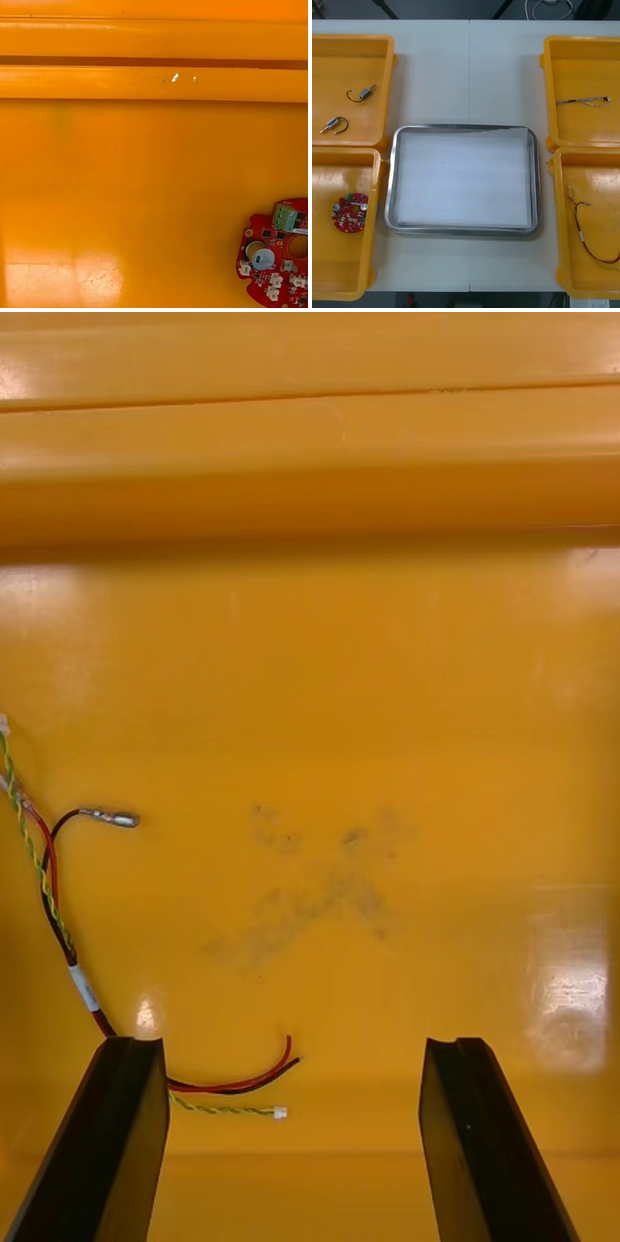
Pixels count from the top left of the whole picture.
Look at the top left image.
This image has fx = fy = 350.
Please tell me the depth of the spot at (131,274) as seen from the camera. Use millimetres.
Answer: 265 mm
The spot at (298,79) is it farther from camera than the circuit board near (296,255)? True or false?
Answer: false
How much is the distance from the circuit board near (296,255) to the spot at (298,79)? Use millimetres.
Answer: 151 mm
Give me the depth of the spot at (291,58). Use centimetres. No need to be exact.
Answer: 16 cm
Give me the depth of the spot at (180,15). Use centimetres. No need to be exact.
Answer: 21 cm
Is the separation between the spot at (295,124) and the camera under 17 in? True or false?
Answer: true
